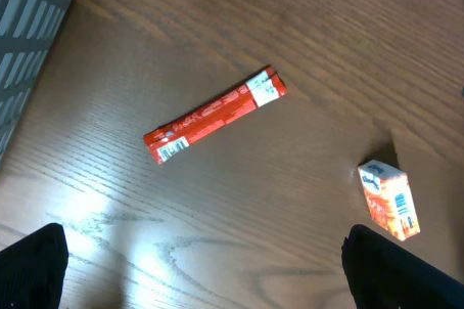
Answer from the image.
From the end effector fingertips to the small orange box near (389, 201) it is 12.6 inches.
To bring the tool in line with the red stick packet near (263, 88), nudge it right.
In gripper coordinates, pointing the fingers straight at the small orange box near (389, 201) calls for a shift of 7.7 inches right and 5.9 inches down.
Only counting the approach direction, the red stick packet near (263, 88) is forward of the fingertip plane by 10.4 inches.
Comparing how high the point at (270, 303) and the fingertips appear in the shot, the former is lower.
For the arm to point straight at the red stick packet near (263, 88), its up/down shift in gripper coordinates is 1.9 inches down.
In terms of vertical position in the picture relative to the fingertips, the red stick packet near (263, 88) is further up.
